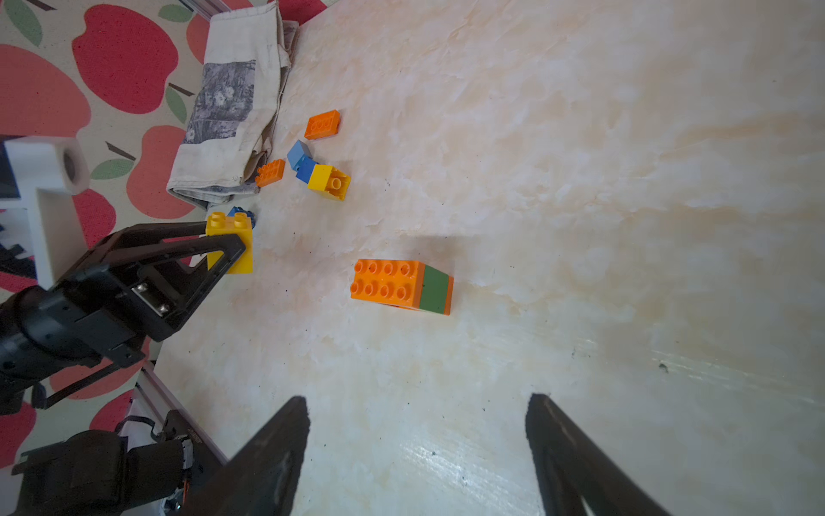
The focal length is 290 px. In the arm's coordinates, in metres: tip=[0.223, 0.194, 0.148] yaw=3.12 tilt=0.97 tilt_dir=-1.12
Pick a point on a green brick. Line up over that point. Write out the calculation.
Green brick: at (433, 289)
Spot straight below the gripper: (524, 390)
Offset right in the image ≈ -0.054 m
Offset up in the image ≈ 0.068 m
Image right, in the arm's axes = (cos(yaw), sin(yaw)) = (cos(3.12), sin(3.12)) = (-1.000, 0.022)
Image up, in the arm's axes = (-sin(yaw), cos(yaw)) = (-0.022, -1.000)
Move = offset right × image right + offset up × image up = -0.054 × (-1.000, 0.022) + 0.068 × (-0.022, -1.000) = (0.053, -0.069) m
Goal = tip + move = (0.223, 0.194) + (0.053, -0.069) = (0.276, 0.125) m
Length of the move = √(0.053² + (-0.069)²) = 0.087 m
Lined up before the move (within 0.02 m)? 0.087 ≥ 0.02, so no
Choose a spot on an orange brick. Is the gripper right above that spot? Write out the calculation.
Orange brick: at (322, 126)
Spot straight below the gripper: (524, 390)
Offset right in the image ≈ -0.248 m
Offset up in the image ≈ 0.326 m
Image right, in the arm's axes = (cos(yaw), sin(yaw)) = (cos(3.12), sin(3.12)) = (-1.000, 0.022)
Image up, in the arm's axes = (-sin(yaw), cos(yaw)) = (-0.022, -1.000)
Move = offset right × image right + offset up × image up = -0.248 × (-1.000, 0.022) + 0.326 × (-0.022, -1.000) = (0.241, -0.331) m
Goal = tip + move = (0.223, 0.194) + (0.241, -0.331) = (0.464, -0.137) m
Length of the move = √(0.241² + (-0.331)²) = 0.409 m
Lined up (within 0.02 m)? 0.409 ≥ 0.02, so no
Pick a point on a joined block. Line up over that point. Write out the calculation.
Joined block: at (328, 183)
Spot straight below the gripper: (524, 390)
Offset right in the image ≈ -0.203 m
Offset up in the image ≈ 0.210 m
Image right, in the arm's axes = (cos(yaw), sin(yaw)) = (cos(3.12), sin(3.12)) = (-1.000, 0.022)
Image up, in the arm's axes = (-sin(yaw), cos(yaw)) = (-0.022, -1.000)
Move = offset right × image right + offset up × image up = -0.203 × (-1.000, 0.022) + 0.210 × (-0.022, -1.000) = (0.198, -0.214) m
Goal = tip + move = (0.223, 0.194) + (0.198, -0.214) = (0.421, -0.020) m
Length of the move = √(0.198² + (-0.214)²) = 0.292 m
Lined up before the move (within 0.02 m)? 0.292 ≥ 0.02, so no
